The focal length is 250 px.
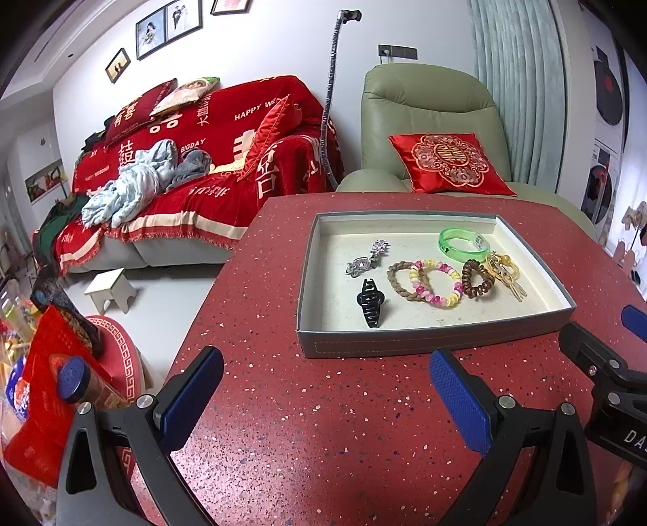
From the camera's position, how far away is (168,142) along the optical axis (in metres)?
1.165

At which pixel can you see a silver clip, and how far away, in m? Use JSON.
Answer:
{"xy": [367, 263], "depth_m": 0.291}

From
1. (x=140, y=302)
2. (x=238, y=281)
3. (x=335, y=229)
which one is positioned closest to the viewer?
(x=238, y=281)

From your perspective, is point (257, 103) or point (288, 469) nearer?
point (288, 469)

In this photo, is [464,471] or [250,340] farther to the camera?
[250,340]

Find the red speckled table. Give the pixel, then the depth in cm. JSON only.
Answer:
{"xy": [324, 445], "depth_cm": 14.6}

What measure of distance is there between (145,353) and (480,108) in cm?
199.2

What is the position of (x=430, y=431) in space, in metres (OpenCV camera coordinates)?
(0.075, 0.111, 0.144)

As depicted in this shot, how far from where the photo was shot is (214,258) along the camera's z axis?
1.048m

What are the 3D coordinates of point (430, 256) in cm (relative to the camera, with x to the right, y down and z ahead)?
(13.4, -2.6, 30.0)

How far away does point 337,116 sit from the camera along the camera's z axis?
1363 millimetres

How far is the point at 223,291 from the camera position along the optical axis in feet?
0.943

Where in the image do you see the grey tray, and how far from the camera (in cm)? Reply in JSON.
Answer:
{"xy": [404, 347], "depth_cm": 19.0}

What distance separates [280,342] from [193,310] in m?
1.012

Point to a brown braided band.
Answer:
[400,280]

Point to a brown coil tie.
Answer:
(479, 278)

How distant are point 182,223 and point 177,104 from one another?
37.15 inches

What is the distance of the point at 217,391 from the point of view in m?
0.184

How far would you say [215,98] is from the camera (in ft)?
3.706

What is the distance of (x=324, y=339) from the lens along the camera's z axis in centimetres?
18.6

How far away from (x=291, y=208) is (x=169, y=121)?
4.949ft

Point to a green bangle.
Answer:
(463, 244)

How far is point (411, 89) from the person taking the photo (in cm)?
89.3
